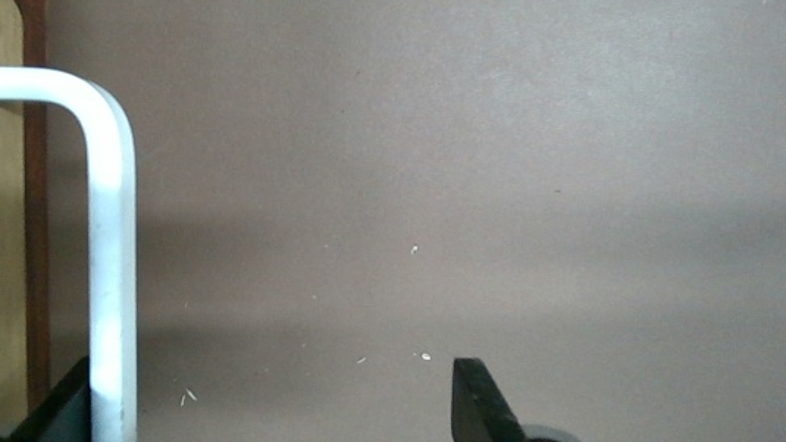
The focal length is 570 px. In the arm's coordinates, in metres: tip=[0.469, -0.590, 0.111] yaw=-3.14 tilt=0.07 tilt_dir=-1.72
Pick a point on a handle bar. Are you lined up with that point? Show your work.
Handle bar: at (110, 300)
Spot straight below the gripper: (298, 293)
Offset right in the image ≈ -0.037 m
Offset up in the image ≈ 0.034 m
Image right, in the arm's axes = (cos(yaw), sin(yaw)) = (cos(-3.14), sin(-3.14)) = (-1.000, -0.002)
Image up, in the arm's axes = (-sin(yaw), cos(yaw)) = (0.002, -1.000)
Move = offset right · image right + offset up · image up = -0.037 · (-1.000, -0.002) + 0.034 · (0.002, -1.000) = (0.037, -0.034) m
Target = tip + move = (0.469, -0.590) + (0.037, -0.034) = (0.506, -0.624) m
Length of the move = √(0.037² + (-0.034)²) = 0.050 m
Lined up (within 0.02 m)? 0.050 ≥ 0.02, so no
